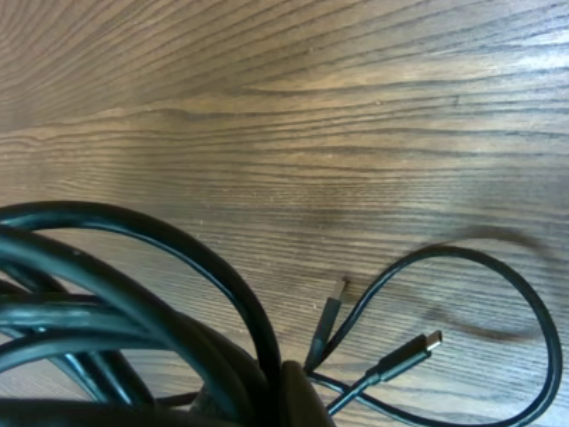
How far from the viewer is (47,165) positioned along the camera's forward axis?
414 millimetres

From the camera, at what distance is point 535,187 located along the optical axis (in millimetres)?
197

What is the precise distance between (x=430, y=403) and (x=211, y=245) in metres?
0.168

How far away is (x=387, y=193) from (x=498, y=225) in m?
0.054

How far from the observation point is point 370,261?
24.9cm

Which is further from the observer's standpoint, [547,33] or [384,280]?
[384,280]

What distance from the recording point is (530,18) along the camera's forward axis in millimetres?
184

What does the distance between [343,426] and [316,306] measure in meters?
0.080

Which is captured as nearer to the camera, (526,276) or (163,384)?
(526,276)

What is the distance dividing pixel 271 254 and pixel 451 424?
0.450 ft

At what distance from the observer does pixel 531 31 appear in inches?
7.28

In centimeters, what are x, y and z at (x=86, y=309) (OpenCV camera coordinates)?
(-4.0, 1.9, 9.0)

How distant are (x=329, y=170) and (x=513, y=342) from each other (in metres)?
0.123

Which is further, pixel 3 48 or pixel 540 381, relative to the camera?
pixel 3 48

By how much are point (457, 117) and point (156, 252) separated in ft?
0.788

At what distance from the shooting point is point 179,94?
301 mm

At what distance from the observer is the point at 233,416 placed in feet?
0.234

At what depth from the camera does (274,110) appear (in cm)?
26.2

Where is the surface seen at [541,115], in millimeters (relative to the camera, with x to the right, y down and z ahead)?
(106, -40, 189)

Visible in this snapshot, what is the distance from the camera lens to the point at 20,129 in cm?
42.9

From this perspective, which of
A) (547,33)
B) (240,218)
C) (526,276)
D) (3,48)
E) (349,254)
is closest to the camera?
(547,33)

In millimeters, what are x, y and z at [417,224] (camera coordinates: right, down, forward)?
(67, 5, 229)

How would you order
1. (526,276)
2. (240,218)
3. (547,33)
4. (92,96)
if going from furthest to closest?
(92,96) > (240,218) > (526,276) > (547,33)
